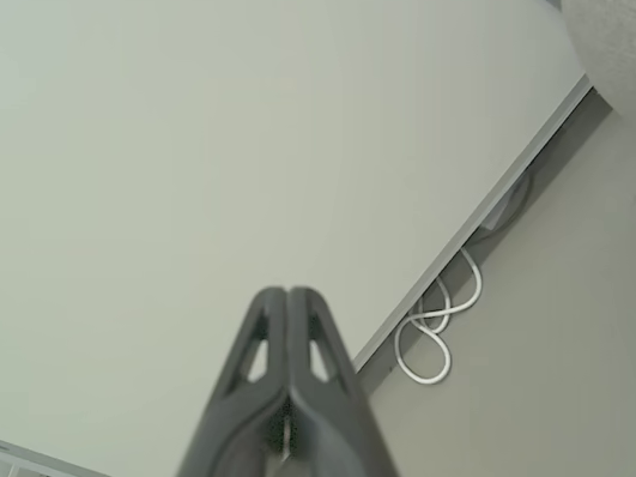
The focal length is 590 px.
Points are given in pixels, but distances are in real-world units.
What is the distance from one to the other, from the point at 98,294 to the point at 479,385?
1.729ft

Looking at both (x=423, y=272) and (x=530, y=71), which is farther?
(x=423, y=272)

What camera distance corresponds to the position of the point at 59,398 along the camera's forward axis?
869 mm

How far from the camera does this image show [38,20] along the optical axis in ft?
2.06

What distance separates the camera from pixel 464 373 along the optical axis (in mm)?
800

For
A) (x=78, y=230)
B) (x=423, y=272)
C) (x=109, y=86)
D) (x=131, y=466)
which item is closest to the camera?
(x=109, y=86)

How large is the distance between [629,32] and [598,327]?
41.2cm

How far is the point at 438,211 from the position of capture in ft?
2.65

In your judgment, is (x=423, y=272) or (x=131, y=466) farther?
(x=131, y=466)

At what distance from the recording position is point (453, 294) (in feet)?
2.96

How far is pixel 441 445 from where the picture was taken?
772mm

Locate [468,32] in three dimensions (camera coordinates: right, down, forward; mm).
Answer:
(174, -238, 703)

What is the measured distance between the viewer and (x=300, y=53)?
0.69 metres

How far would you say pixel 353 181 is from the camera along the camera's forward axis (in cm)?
76.8

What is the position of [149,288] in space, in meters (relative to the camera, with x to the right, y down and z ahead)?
(-0.235, 0.069, 0.801)

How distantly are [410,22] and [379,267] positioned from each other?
12.77 inches

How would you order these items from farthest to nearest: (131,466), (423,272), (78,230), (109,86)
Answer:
1. (131,466)
2. (423,272)
3. (78,230)
4. (109,86)

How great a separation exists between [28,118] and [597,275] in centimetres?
68.4

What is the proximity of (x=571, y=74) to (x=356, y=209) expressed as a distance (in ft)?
1.02

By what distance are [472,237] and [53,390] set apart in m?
0.69

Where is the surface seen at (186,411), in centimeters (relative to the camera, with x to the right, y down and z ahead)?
(-21.1, 27.6, 91.1)

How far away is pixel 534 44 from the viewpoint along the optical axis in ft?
2.36

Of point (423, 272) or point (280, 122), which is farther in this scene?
point (423, 272)
